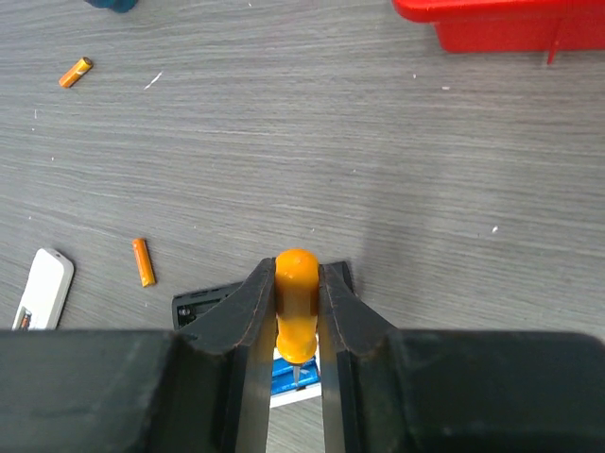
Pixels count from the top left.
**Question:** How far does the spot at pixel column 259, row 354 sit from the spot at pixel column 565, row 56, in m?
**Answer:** 0.229 m

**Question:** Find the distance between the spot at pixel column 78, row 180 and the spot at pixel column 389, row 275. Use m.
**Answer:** 0.326 m

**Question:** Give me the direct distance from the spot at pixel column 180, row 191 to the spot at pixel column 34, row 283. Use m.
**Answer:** 0.190 m

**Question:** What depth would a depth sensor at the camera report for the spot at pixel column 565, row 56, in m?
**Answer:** 0.199 m

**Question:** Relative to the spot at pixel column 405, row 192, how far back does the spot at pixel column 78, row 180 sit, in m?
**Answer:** 0.143 m

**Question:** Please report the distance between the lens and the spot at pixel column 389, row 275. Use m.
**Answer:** 0.232 m

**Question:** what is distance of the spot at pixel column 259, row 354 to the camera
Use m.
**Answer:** 0.077 m

